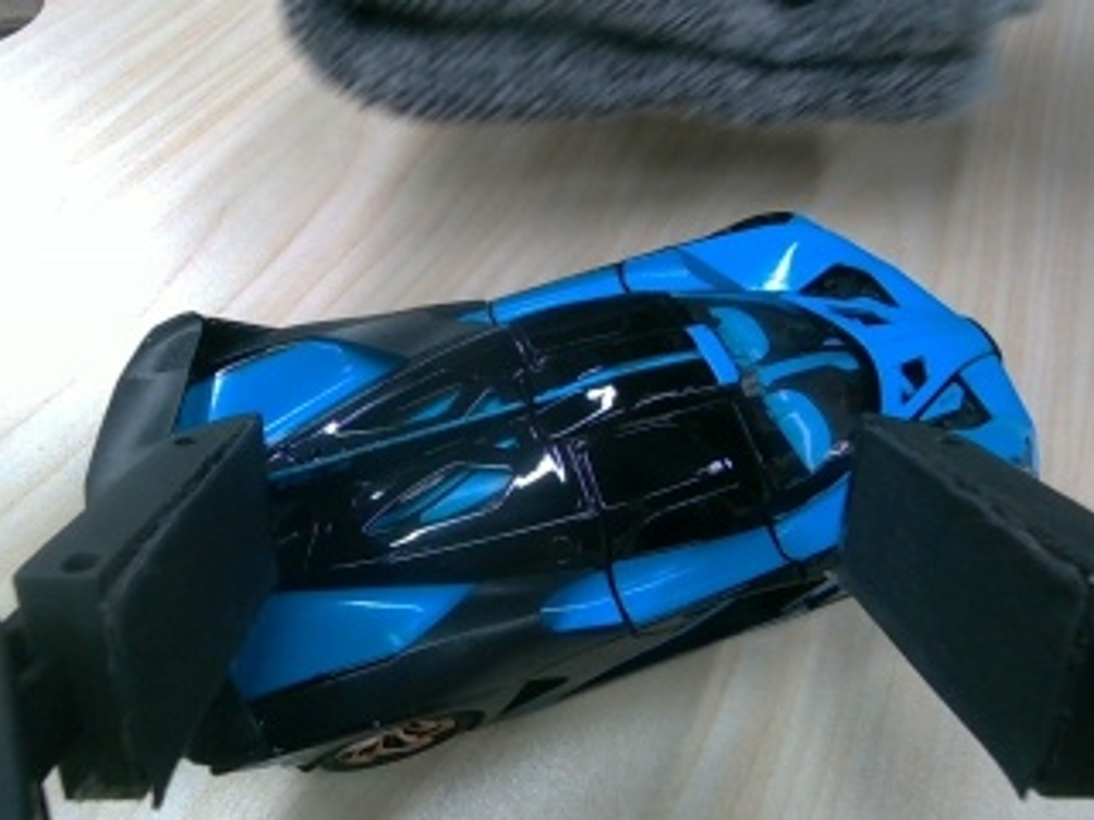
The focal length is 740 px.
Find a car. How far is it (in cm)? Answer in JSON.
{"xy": [558, 452], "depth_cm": 10.2}
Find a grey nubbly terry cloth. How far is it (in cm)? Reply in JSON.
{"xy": [740, 59], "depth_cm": 14.7}
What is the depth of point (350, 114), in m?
0.201
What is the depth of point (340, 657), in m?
0.091
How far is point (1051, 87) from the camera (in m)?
0.207
